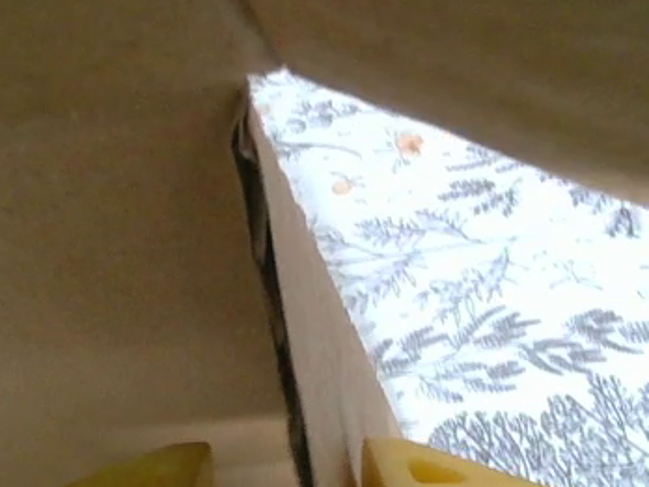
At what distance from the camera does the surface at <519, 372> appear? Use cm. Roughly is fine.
The camera is 26 centimetres from the surface at <519, 372>.
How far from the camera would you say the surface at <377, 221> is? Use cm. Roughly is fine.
About 33 centimetres.
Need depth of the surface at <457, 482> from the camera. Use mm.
The surface at <457, 482> sits about 80 millimetres away.
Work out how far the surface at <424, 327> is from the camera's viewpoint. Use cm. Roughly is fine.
Approximately 28 centimetres.
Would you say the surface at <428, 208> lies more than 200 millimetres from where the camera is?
Yes
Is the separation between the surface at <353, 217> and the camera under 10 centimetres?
No
